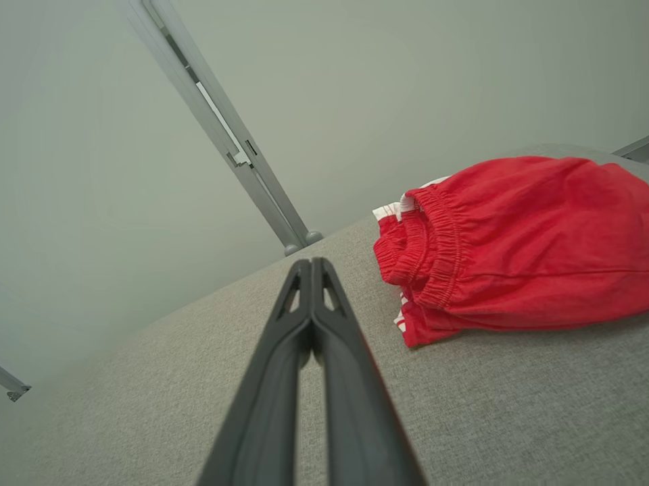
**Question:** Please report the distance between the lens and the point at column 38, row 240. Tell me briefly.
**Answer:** Depth: 26.5 inches.

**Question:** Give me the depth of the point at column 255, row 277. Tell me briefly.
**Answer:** 18.5 inches from the camera.

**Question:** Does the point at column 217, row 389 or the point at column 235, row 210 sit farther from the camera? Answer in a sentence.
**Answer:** The point at column 235, row 210 is the farther one.

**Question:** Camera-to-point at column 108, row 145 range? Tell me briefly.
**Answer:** About 24.2 inches.

